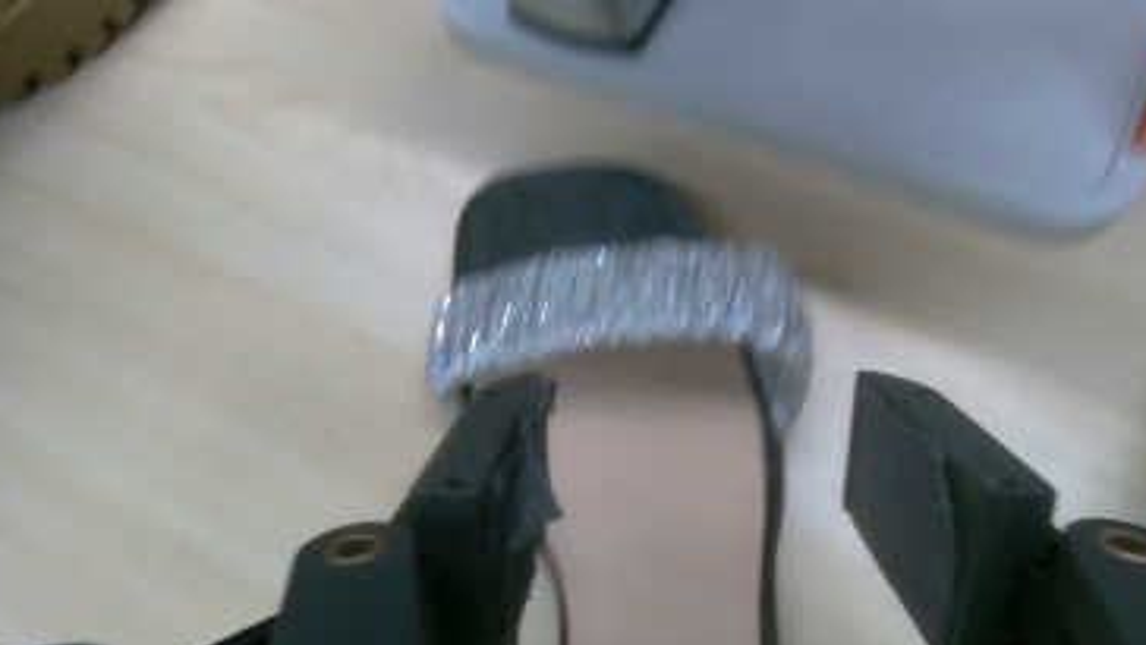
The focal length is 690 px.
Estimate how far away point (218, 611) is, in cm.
19.6
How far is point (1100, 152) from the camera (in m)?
0.20
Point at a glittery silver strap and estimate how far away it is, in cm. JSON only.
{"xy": [561, 303], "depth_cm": 16.5}
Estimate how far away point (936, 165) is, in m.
0.20
